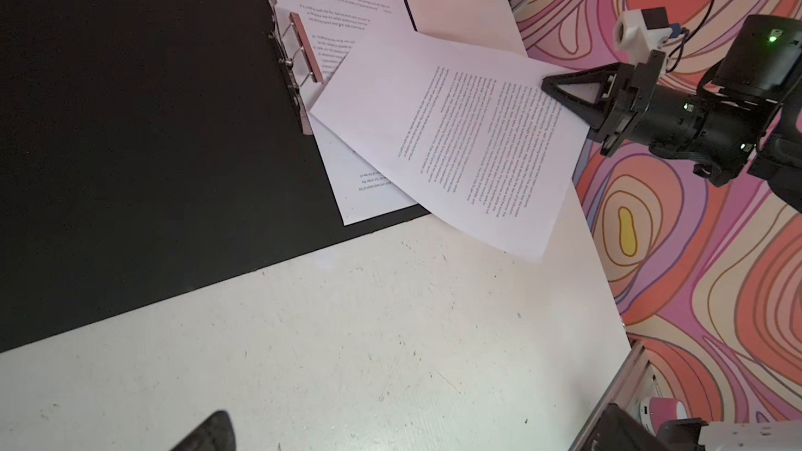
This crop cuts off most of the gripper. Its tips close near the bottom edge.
how far from the metal spine clip located at 288,57 are the gripper tips right now
In metres, please. Number only. Answer: 0.357
